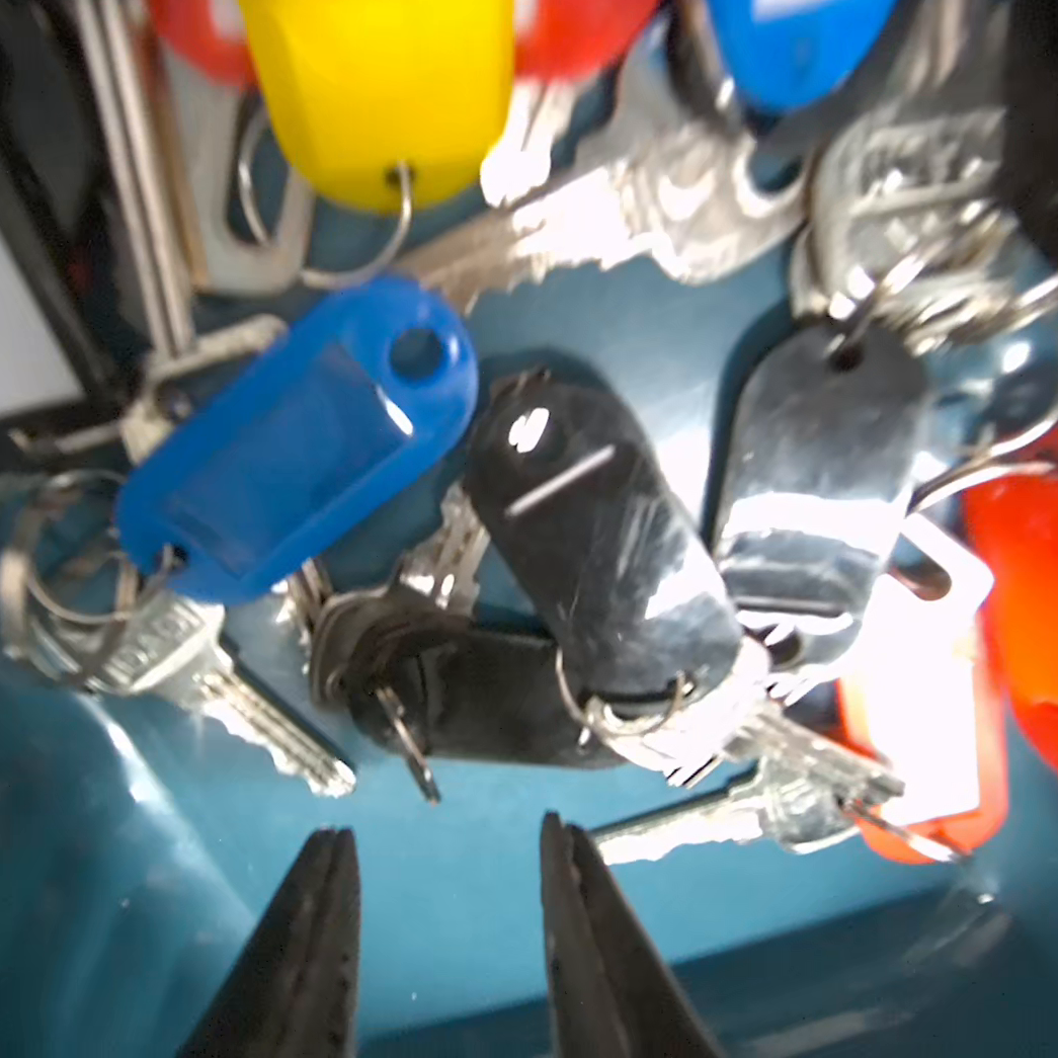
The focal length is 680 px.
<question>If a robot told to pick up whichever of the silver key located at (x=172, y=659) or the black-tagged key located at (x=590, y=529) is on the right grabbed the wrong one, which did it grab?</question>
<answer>The silver key</answer>
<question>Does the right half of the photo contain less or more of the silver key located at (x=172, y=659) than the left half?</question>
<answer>Less</answer>
